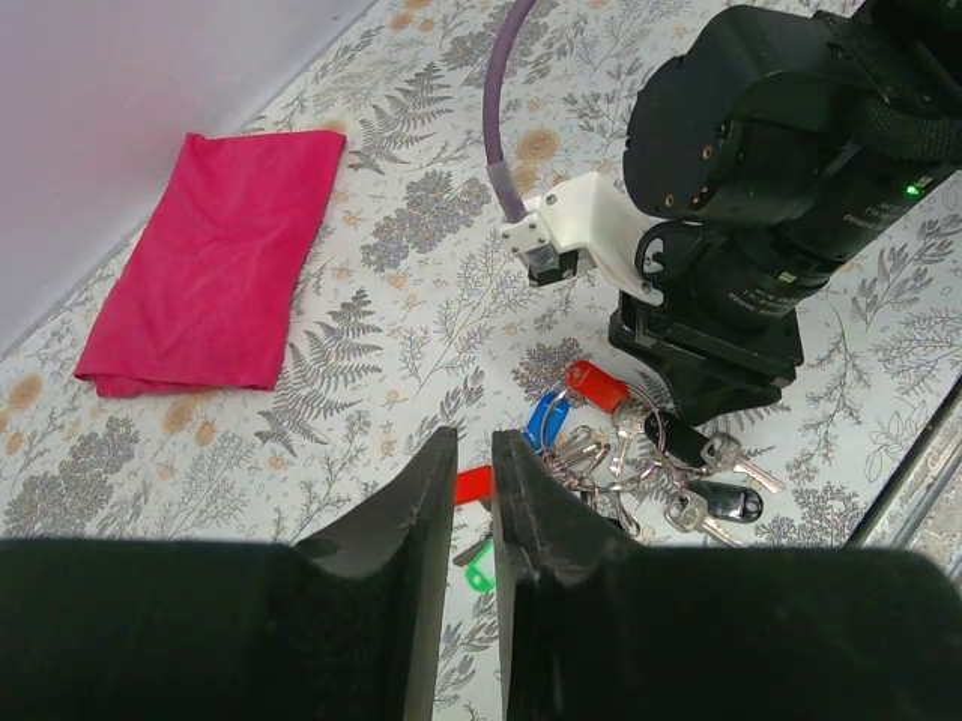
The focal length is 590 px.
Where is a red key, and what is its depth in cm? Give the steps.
Pixel: (606, 391)
Edges: (569, 367), (621, 401)
Size in the image = √((621 − 569)² + (401 − 367)²) = 62 px
True size ≈ 4.2 cm
Distance from the camera = focal length × true size ÷ size in the image = 590 × 4.2 ÷ 62 = 40.0 cm
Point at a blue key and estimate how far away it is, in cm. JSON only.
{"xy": [559, 413], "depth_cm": 41.7}
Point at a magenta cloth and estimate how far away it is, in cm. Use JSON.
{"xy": [196, 316], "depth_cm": 52.8}
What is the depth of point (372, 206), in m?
0.558
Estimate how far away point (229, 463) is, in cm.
47.9
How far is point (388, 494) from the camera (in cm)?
9.7
